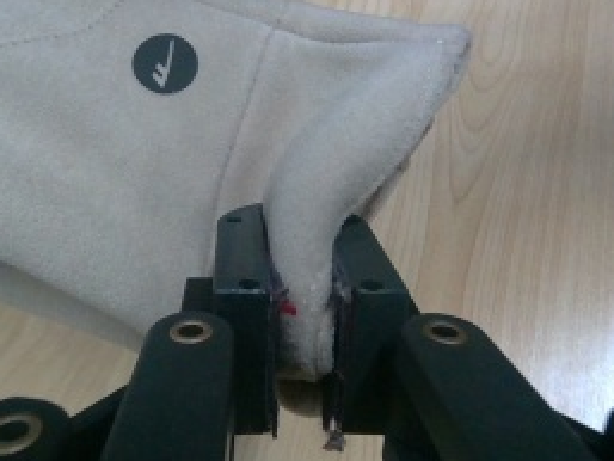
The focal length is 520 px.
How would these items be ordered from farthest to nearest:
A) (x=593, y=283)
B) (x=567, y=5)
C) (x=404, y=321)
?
(x=567, y=5) > (x=593, y=283) > (x=404, y=321)

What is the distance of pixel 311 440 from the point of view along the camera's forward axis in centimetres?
20.8

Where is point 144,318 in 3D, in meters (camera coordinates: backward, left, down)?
(-0.115, 0.037, 0.020)

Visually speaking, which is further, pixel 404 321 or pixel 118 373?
pixel 118 373

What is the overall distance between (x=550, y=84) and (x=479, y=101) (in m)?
0.04

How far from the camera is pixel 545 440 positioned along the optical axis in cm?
5.5

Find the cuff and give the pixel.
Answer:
[354,127]

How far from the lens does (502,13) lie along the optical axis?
328mm

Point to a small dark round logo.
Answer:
(166, 63)

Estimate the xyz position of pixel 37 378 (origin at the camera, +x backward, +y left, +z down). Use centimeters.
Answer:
(-23.6, 13.1, 7.2)

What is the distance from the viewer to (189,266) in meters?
0.12

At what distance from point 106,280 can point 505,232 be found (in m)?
0.19

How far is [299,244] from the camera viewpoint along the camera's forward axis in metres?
0.09

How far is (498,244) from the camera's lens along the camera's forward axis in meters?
0.24

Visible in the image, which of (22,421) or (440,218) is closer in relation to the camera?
(22,421)

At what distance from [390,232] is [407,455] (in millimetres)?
185

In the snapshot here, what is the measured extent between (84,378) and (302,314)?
7.35 inches

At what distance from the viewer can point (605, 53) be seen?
299 mm

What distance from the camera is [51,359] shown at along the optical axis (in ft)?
0.79
